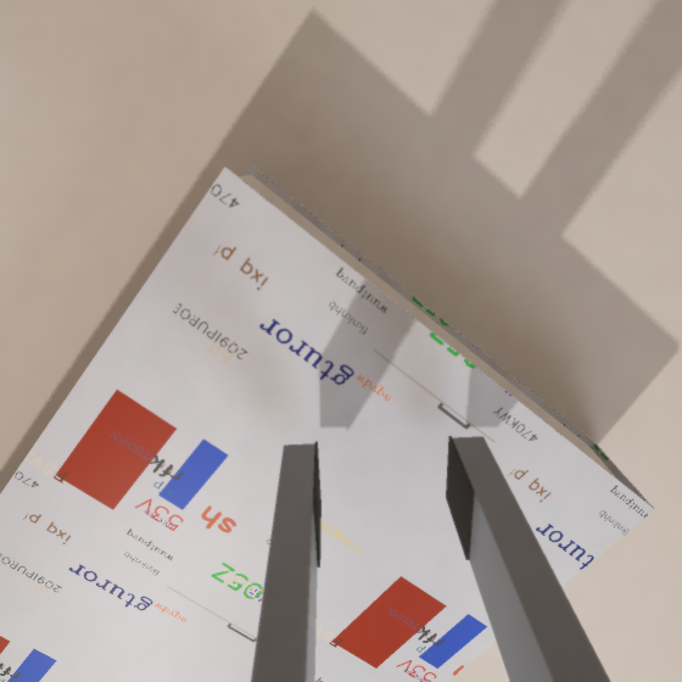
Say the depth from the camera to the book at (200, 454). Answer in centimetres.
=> Approximately 13.3 cm.
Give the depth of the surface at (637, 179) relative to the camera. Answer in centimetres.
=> About 14.3 cm.
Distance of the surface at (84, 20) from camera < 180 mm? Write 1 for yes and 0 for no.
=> 1
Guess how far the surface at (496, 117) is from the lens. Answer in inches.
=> Looks like 5.4 in.
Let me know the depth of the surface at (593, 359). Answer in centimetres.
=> Looks like 16.1 cm.
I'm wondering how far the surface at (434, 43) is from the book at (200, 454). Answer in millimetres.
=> 122 mm
